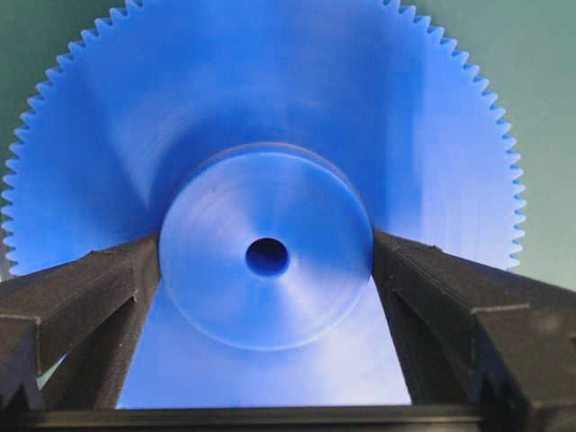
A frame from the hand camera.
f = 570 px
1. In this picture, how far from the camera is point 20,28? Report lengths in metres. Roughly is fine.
That's 0.17 metres.
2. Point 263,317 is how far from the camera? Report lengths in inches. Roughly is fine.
7 inches.
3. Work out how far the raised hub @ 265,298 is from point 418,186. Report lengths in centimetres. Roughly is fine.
Just about 6 centimetres.
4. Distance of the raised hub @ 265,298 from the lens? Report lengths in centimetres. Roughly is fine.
Approximately 17 centimetres.
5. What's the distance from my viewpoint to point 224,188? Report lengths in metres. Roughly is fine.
It's about 0.16 metres away.
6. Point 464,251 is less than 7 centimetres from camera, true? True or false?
False.
